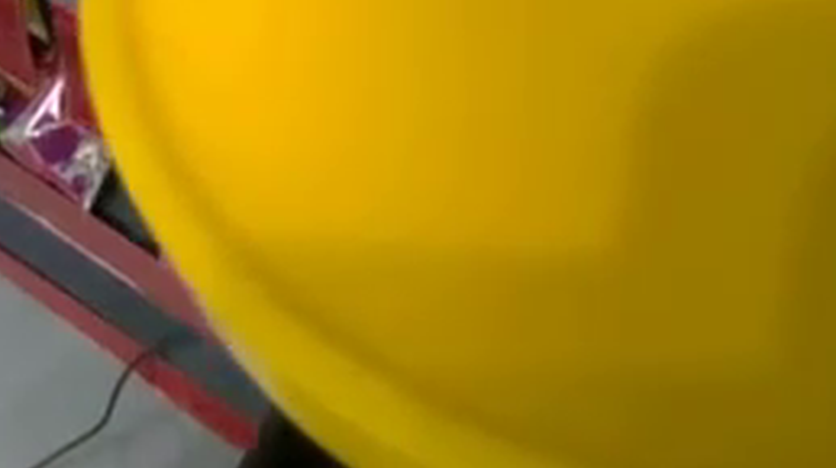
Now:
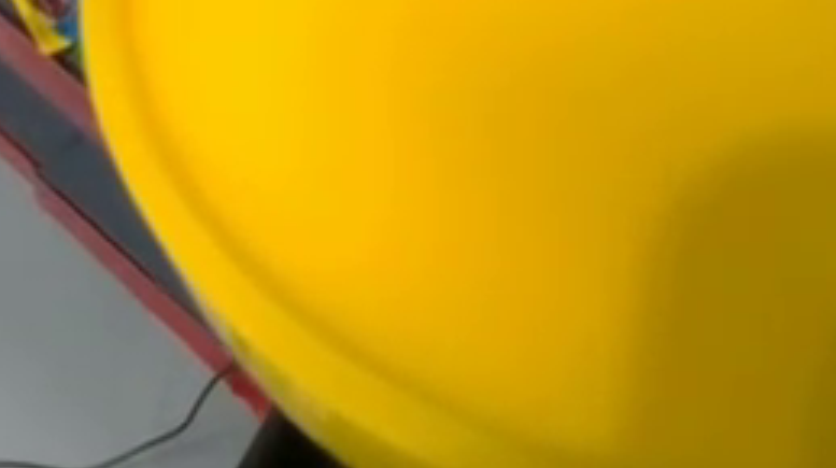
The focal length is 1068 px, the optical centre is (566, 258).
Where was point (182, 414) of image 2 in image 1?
[100, 409]
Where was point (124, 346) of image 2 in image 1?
[25, 348]
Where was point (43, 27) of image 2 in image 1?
out of view
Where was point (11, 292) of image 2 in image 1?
out of view
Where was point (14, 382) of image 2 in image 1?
out of view
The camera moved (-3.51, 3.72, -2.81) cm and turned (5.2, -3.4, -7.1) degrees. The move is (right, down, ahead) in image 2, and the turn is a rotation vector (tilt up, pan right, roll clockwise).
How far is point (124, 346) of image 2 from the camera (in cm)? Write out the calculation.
Match in image 1: (25, 348)
Lens distortion: small
With the camera's turn undone = (25, 348) rotated by (-5.2, 3.4, 7.1) degrees = (85, 380)
Parallax in x = 85 − 124 = -39 px
Pixels from centre = 85 − 566 = -481 px
Depth = (focal length × move right − pixels from centre × move ahead) ÷ parallax = (1068 × (-3.51) − (-481) × (-2.81)) ÷ (-39) = (-3748.68 − 1351.61) ÷ (-39) = -5100.29 ÷ (-39) = 130.8 cm
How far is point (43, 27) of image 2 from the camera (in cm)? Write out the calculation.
Match in image 1: out of view, so can't triangulate
Depth by eye ≈ 90.3 cm
